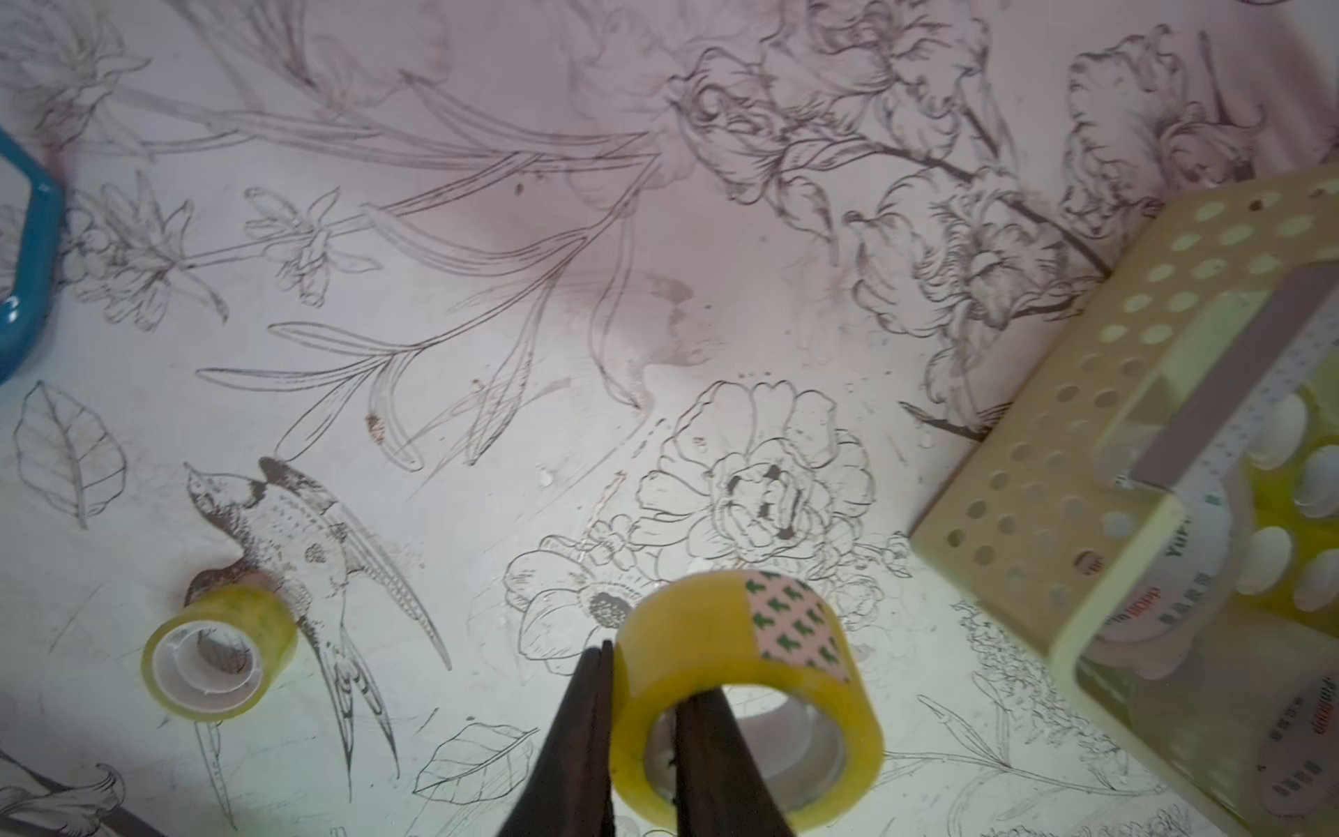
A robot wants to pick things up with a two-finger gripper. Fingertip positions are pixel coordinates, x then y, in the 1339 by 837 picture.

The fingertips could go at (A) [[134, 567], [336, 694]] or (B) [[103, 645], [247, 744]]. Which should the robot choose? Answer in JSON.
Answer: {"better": "A", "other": "slips"}

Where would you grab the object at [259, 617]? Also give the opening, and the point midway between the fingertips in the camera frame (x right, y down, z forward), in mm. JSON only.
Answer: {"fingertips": [[162, 587], [301, 693]], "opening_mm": 63, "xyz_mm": [-161, 85, 183]}

